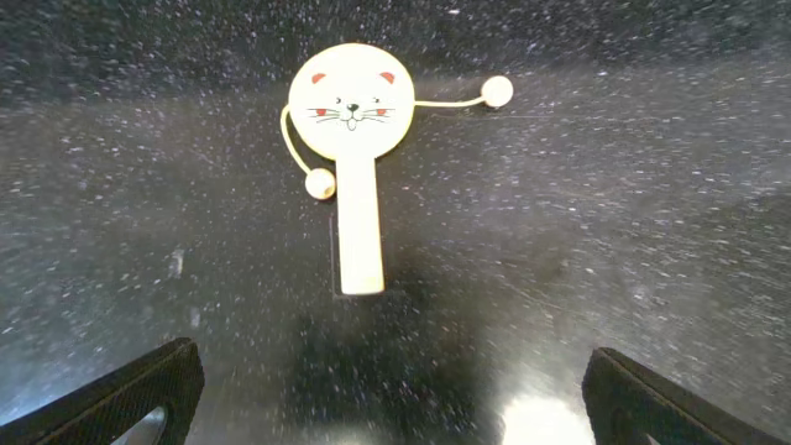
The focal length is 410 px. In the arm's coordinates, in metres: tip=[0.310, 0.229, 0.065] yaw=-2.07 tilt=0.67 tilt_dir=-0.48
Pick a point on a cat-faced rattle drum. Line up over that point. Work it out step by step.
Cat-faced rattle drum: pixel (352, 100)
Where the gripper would land: (396, 332)
Error right in the image ≈ -0.019 m
Error up in the image ≈ 0.087 m
Image right, in the arm's axes = (cos(yaw), sin(yaw)) = (cos(-2.07), sin(-2.07)) = (-0.479, -0.878)
Image up, in the arm's axes = (-sin(yaw), cos(yaw)) = (0.878, -0.479)
Move = error right × image right + error up × image up = -0.019 × (-0.479, -0.878) + 0.087 × (0.878, -0.479) = (0.085, -0.025) m
Goal = tip + move = (0.310, 0.229) + (0.085, -0.025) = (0.395, 0.204) m
Length of the move = √(0.085² + (-0.025)²) = 0.089 m
Lined up before the move (within 0.02 m)? 0.089 ≥ 0.02, so no
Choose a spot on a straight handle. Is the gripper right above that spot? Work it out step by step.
Straight handle: pixel (360, 235)
Where the gripper would land: (396, 332)
Error right in the image ≈ -0.014 m
Error up in the image ≈ 0.036 m
Image right, in the arm's axes = (cos(yaw), sin(yaw)) = (cos(-2.07), sin(-2.07)) = (-0.479, -0.878)
Image up, in the arm's axes = (-sin(yaw), cos(yaw)) = (0.878, -0.479)
Move = error right × image right + error up × image up = -0.014 × (-0.479, -0.878) + 0.036 × (0.878, -0.479) = (0.038, -0.005) m
Goal = tip + move = (0.310, 0.229) + (0.038, -0.005) = (0.348, 0.224) m
Length of the move = √(0.038² + (-0.005)²) = 0.038 m
Lined up (within 0.02 m)? 0.038 ≥ 0.02, so no
